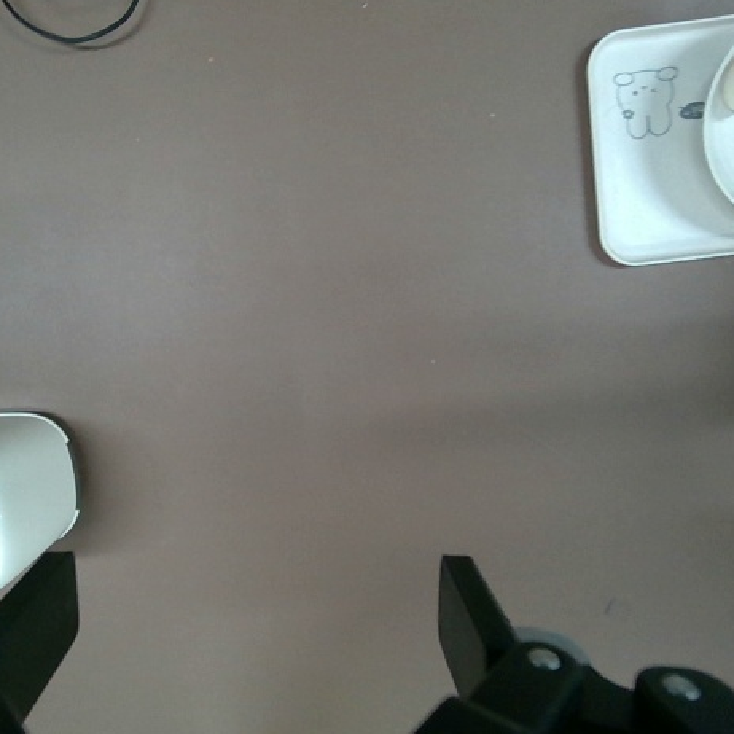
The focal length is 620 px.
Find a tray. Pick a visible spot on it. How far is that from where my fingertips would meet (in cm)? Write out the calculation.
Where the fingertips would meet: pixel (257, 592), depth ≈ 16.4 cm
Tray: pixel (664, 212), depth ≈ 59.6 cm
Ahead = object depth − fingertip depth = 59.6 − 16.4 = 43.2 cm
Right of the fingertips ≈ 36.9 cm
Down from the fingertips ≈ -20.5 cm
Distance = √(ahead² + right² + down²) = √(43.2² + 36.9² + (-20.5)²) = 60.4 cm
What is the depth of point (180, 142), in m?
0.601
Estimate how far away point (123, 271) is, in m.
0.614
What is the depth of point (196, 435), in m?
0.629
